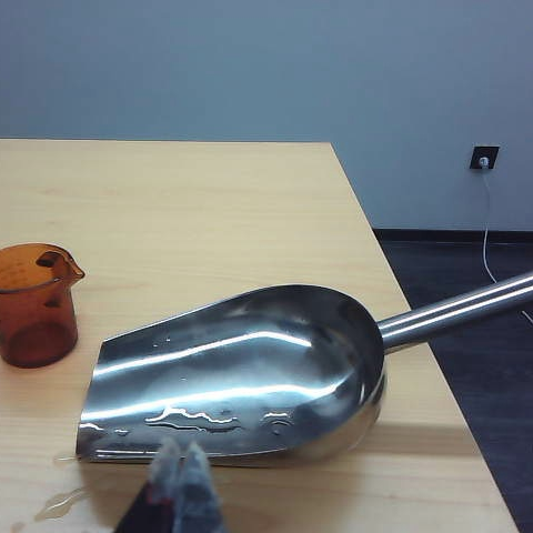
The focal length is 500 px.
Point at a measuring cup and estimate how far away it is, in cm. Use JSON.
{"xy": [24, 322], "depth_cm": 30.5}
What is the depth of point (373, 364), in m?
0.260
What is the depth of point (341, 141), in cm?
181.4
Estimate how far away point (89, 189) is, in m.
0.577
